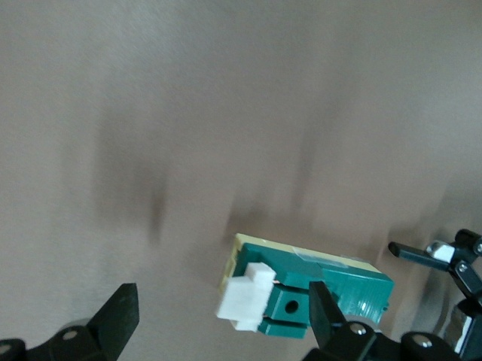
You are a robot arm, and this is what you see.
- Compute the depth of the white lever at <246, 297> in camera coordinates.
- approx. 161 mm
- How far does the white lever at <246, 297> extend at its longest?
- approx. 40 mm
